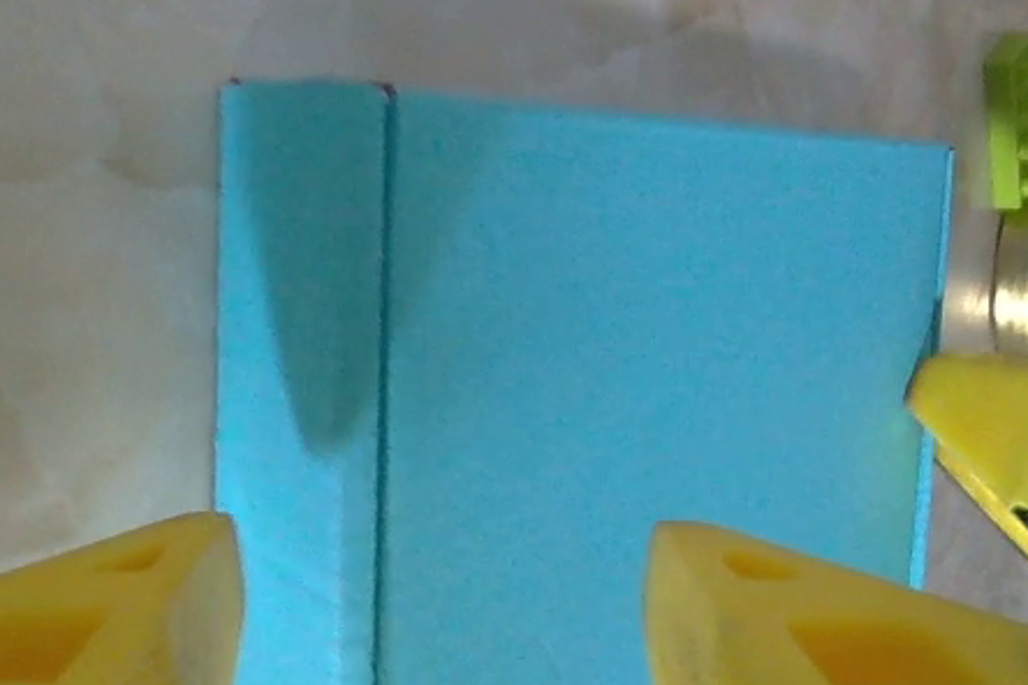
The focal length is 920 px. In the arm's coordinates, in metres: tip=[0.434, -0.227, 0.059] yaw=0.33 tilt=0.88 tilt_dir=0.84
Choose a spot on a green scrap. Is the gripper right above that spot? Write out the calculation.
Green scrap: pixel (1019, 130)
Where the gripper would land: (348, 524)
Error right in the image ≈ 0.345 m
Error up in the image ≈ 0.056 m
Image right, in the arm's axes = (cos(yaw), sin(yaw)) = (cos(0.33), sin(0.33)) = (0.946, 0.324)
Image up, in the arm's axes = (-sin(yaw), cos(yaw)) = (-0.324, 0.946)
Move = error right × image right + error up × image up = 0.345 × (0.946, 0.324) + 0.056 × (-0.324, 0.946) = (0.308, 0.165) m
Target = tip + move = (0.434, -0.227) + (0.308, 0.165) = (0.742, -0.062) m
Distance to move = √(0.308² + 0.165²) = 0.349 m
Lined up (within 0.02 m)? 0.349 ≥ 0.02, so no
